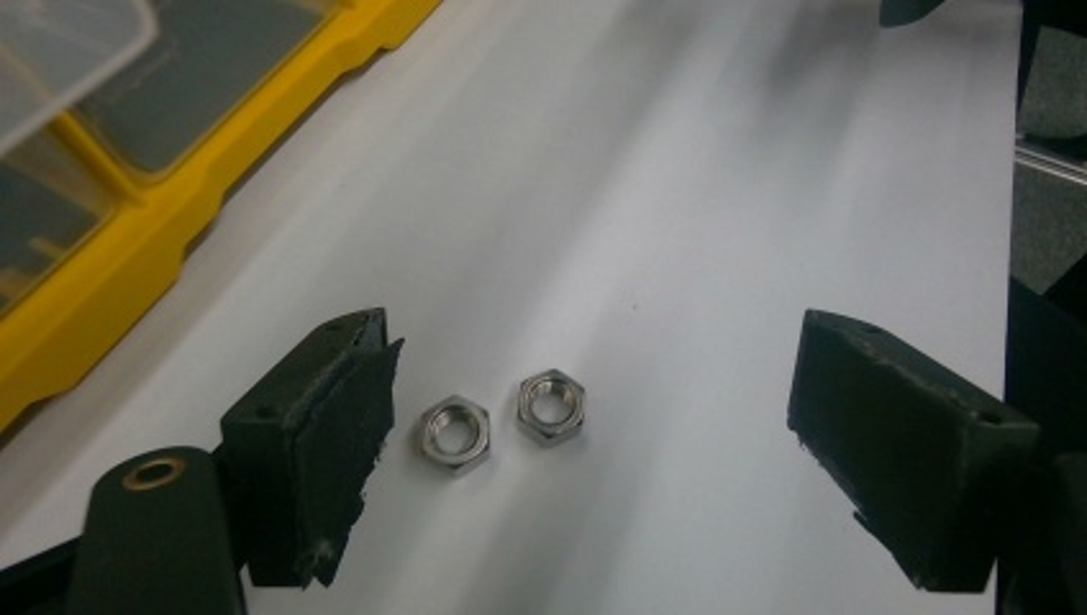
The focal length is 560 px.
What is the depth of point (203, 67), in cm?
19.0
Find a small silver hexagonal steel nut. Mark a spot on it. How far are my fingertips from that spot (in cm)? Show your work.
Where the fingertips would meet: pixel (594, 339), depth ≈ 11.2 cm
Small silver hexagonal steel nut: pixel (549, 383), depth ≈ 17.8 cm
Ahead = object depth - fingertip depth = 17.8 - 11.2 = 6.6 cm
Right of the fingertips ≈ -0.8 cm
Down from the fingertips ≈ 1.8 cm
Total distance = sqrt(ahead^2 + right^2 + down^2) = sqrt(6.6^2 + (-0.8)^2 + 1.8^2) = 6.9 cm
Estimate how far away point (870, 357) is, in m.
0.079
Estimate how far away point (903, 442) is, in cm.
7.3
